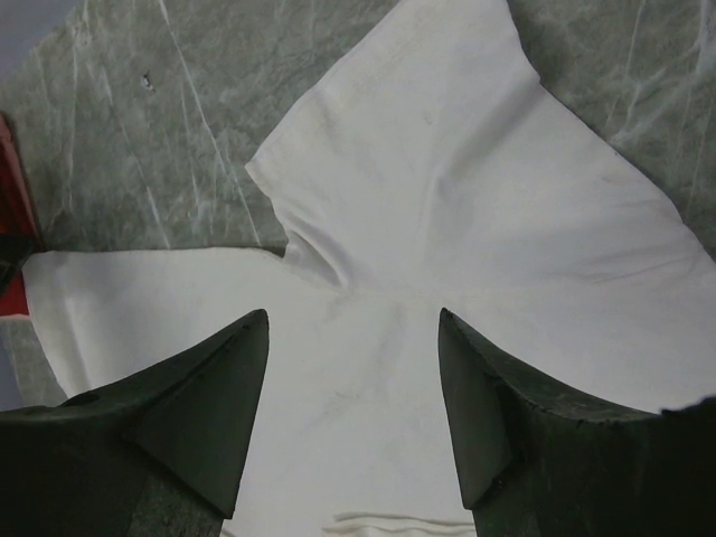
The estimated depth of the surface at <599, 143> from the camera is 0.20m.
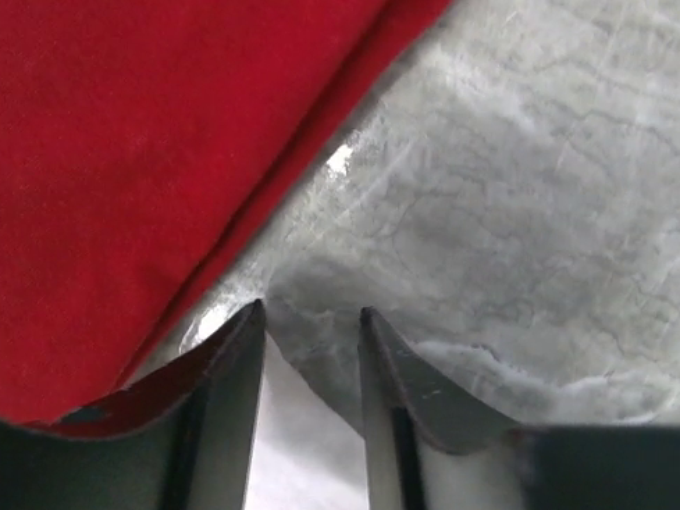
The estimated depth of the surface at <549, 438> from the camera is 0.03m.
